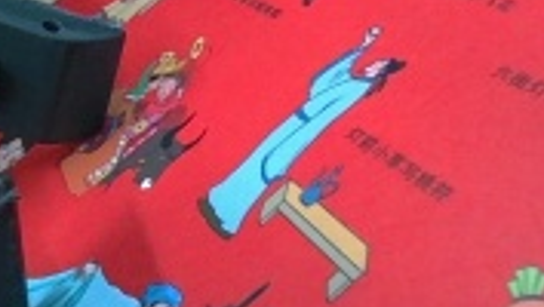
Query: Tell me the distance from the viewpoint to the spot at (198,13). (Unit: meters)
Result: 0.135 m.
Query: So how far is the spot at (379,16) from the spot at (305,1)? (Unit: meters)
Result: 0.020 m.
Query: Depth reading at the spot at (305,1)? (Unit: meters)
Result: 0.115 m.
Query: What is the distance between the camera and the spot at (379,16)? (Unit: meters)
Result: 0.099 m.
Query: how far between the spot at (23,69) and the spot at (198,13)
(Unit: meters)
Result: 0.041 m.
Query: Work out how far the spot at (23,69) is from the camera's viewpoint. (Unit: meters)
Result: 0.104 m.
Query: How far is the spot at (253,41) from where the picture was taken? (Unit: meters)
Result: 0.114 m.
Query: From the camera, how far is the spot at (207,102)? (Unit: meters)
Result: 0.107 m.
